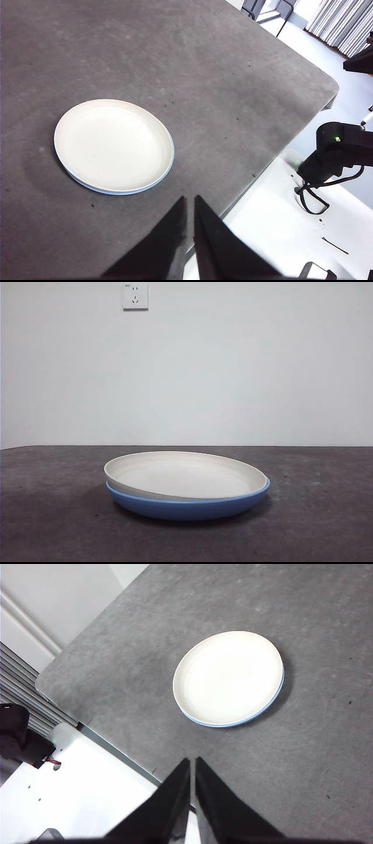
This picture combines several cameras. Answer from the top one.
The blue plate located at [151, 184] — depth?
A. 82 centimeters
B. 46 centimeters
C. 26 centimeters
B. 46 centimeters

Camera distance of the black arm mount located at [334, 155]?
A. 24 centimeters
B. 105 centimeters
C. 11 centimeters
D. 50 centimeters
D. 50 centimeters

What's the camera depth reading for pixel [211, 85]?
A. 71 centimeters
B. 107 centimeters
A. 71 centimeters

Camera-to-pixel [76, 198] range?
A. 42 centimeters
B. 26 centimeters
A. 42 centimeters

